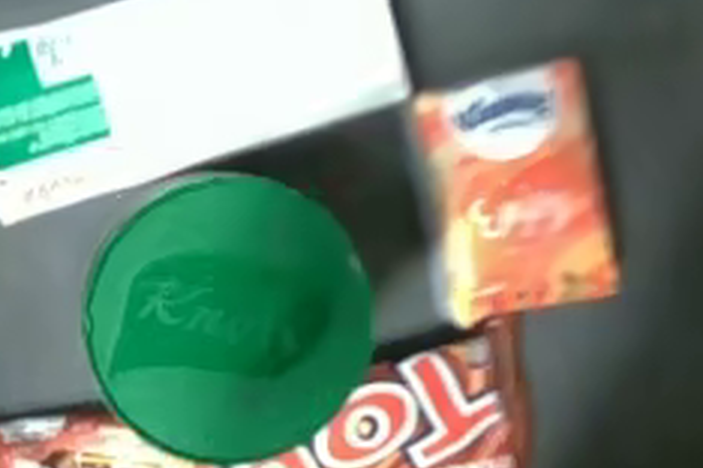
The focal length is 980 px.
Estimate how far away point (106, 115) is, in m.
0.27
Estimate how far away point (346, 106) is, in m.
0.29
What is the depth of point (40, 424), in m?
0.29
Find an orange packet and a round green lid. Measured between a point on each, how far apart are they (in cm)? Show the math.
Orange packet: pixel (515, 190), depth ≈ 28.6 cm
Round green lid: pixel (223, 316), depth ≈ 21.0 cm
Difference in the image plane ≈ 8.4 cm
Depth difference = 28.6 - 21.0 = 7.6 cm
Straight-line distance = sqrt(difference in the image plane^2 + depth difference^2) = sqrt(8.4^2 + 7.6^2) = 11.3 cm
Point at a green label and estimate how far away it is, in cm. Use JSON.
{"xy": [40, 115], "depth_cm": 26.5}
